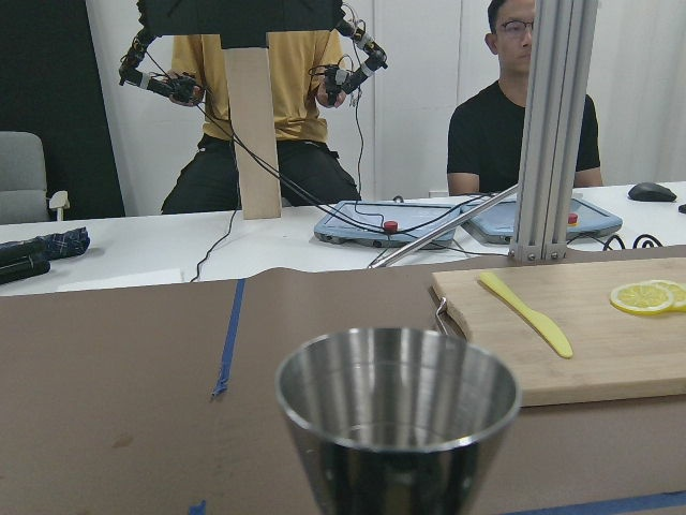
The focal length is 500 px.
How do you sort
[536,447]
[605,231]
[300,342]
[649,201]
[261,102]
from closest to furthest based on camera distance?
1. [536,447]
2. [300,342]
3. [605,231]
4. [261,102]
5. [649,201]

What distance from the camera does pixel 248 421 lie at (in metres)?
0.399

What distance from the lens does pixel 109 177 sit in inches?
88.95

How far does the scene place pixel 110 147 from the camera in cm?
222.0

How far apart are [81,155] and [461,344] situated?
7.686ft

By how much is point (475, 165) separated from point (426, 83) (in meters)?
1.069

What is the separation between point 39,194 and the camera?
6.967ft

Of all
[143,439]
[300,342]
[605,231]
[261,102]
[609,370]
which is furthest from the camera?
[261,102]

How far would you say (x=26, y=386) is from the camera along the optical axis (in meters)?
0.451

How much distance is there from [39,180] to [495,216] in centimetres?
195.5

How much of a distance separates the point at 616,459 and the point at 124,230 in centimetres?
113.8

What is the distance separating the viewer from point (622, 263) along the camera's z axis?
0.618 m

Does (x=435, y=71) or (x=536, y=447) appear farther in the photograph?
(x=435, y=71)

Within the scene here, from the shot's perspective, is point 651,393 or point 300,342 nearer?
point 651,393

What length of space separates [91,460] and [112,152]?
7.033ft

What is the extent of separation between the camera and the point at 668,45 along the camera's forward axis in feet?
7.492

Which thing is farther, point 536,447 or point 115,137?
point 115,137

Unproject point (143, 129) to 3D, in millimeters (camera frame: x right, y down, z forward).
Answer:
(-936, -611, 2326)

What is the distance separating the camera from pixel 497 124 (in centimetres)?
152.3

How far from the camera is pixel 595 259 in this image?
26.03 inches

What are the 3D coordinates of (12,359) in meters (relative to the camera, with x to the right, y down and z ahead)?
(-0.330, 0.099, 0.494)

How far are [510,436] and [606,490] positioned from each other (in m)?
0.070

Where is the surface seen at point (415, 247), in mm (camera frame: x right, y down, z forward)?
(136, -25, 946)
